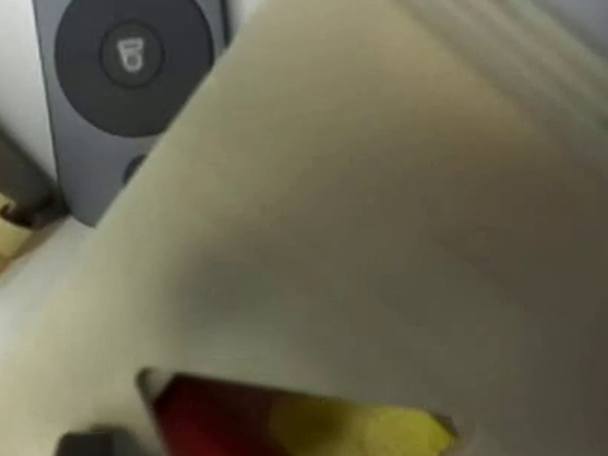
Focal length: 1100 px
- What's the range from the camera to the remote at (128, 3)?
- 27.3 centimetres.
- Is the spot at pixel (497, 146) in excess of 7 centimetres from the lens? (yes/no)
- Yes.
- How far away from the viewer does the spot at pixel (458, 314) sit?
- 14.7 centimetres.
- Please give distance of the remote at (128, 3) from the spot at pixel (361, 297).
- 15.0 centimetres.
